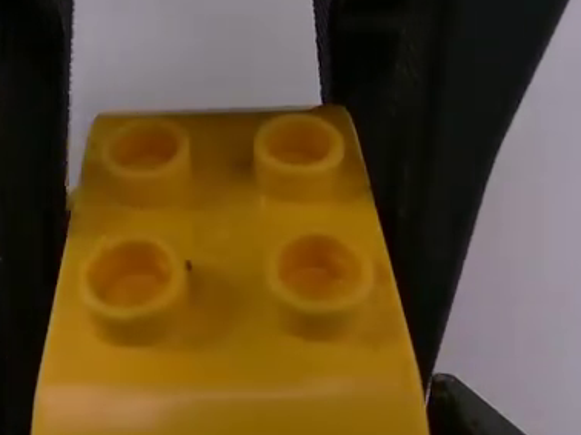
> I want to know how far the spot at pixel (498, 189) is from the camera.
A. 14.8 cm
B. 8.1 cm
A
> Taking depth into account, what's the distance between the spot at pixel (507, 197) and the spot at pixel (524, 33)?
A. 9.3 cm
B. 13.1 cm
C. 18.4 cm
A
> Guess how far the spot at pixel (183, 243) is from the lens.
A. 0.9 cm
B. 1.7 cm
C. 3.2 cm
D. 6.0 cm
D
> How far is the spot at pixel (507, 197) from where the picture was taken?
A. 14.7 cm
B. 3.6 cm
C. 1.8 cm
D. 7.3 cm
A
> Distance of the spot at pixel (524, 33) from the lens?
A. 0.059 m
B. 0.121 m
A
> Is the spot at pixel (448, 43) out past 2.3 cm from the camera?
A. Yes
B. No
A
